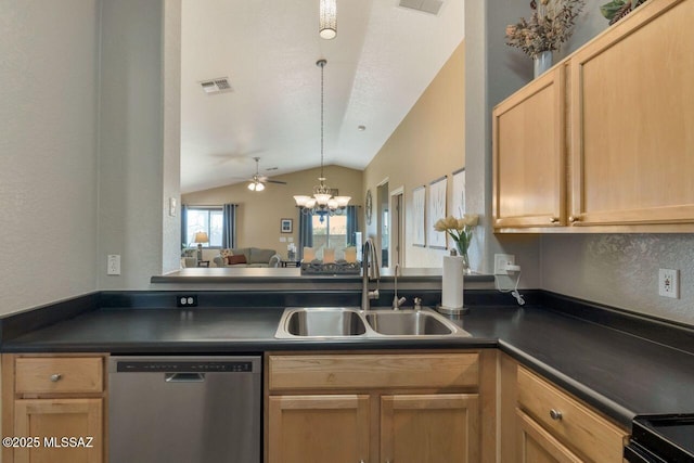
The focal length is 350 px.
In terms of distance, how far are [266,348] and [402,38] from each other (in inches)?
120

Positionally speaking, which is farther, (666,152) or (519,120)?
(519,120)

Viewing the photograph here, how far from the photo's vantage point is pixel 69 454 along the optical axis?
51.2 inches

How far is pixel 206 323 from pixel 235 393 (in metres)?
0.40

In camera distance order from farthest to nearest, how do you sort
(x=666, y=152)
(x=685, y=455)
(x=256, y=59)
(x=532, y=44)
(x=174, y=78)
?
(x=256, y=59), (x=174, y=78), (x=532, y=44), (x=666, y=152), (x=685, y=455)

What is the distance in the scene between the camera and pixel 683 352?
119cm

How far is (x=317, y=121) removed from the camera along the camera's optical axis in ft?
19.1

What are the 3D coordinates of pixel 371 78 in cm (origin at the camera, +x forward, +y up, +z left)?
(416, 184, -29)

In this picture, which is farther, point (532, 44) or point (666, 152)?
point (532, 44)

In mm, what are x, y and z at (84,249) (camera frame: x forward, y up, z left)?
(1751, -93, 1327)

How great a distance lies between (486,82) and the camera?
195cm

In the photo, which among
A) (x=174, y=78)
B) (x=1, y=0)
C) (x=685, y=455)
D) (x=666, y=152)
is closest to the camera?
(x=685, y=455)

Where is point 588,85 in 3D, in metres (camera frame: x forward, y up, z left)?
(1.25, 0.53, -0.87)

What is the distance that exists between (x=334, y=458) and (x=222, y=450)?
423mm

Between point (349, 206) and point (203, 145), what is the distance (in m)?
5.19

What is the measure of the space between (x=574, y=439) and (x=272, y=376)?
991mm

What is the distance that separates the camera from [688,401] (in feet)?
2.83

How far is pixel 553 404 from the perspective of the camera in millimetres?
1061

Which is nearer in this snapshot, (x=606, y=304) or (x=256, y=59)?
(x=606, y=304)

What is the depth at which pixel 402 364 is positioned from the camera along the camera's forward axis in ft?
4.43

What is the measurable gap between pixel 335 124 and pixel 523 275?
15.9 ft

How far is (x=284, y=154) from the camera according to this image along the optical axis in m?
7.75

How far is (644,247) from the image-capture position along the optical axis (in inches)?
53.2
